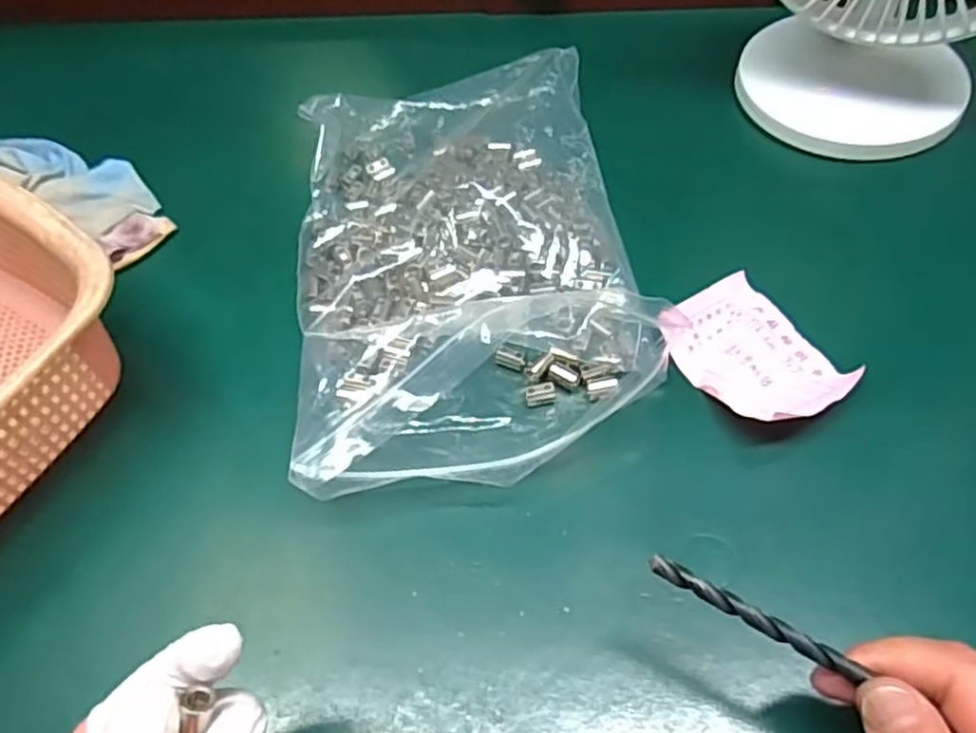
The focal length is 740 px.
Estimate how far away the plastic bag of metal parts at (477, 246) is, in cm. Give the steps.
Edges: (500, 65), (500, 487)
True span ≈ 23.2 cm
Apparent span = 487 - 65 = 422 px
Distance from the camera = focal length × true span / apparent span = 740 × 23.2 / 422 = 40.7 cm
